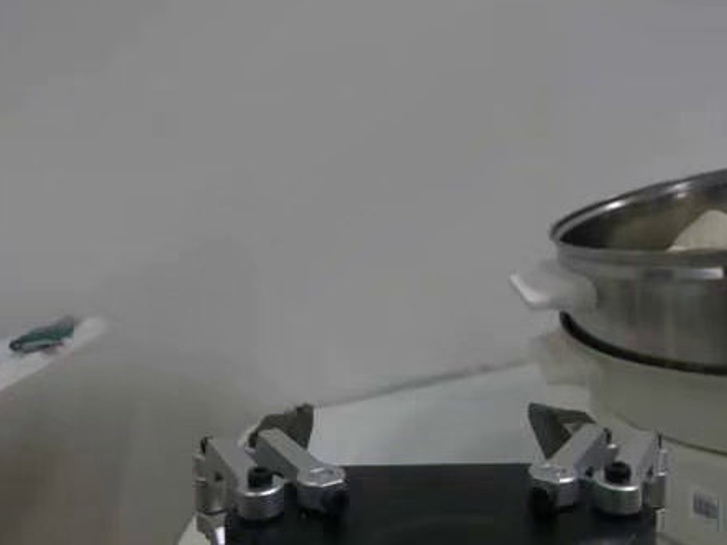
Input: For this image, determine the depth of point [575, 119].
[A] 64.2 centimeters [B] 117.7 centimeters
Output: A
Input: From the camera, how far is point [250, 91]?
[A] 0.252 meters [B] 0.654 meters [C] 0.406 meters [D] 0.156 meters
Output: B
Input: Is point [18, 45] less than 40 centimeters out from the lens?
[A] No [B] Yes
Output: A
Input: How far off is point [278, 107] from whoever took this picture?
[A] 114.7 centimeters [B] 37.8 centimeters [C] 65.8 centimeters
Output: C
